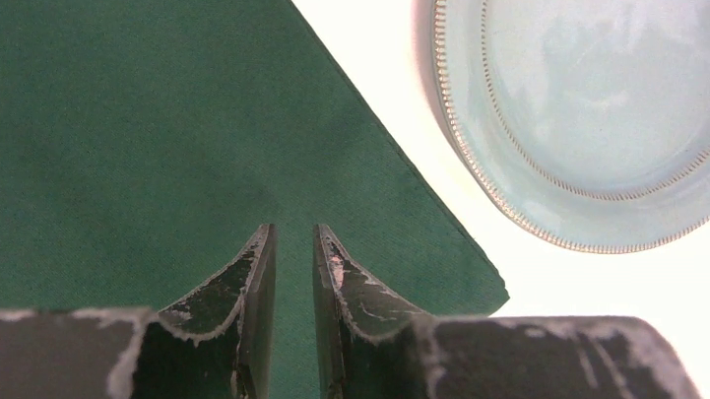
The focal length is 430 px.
Query: Camera stays still; the cloth located at x=122, y=112 moves. Right or left to be horizontally centred?
Result: right
Query: Considering only the vertical axis of the image, is the plate located at x=572, y=19 down or up from the cloth located at x=122, y=112?
Result: up
Query: Would the plate located at x=572, y=19 have to shift to the right or to the left to be centred horizontally in the shot?
Result: left
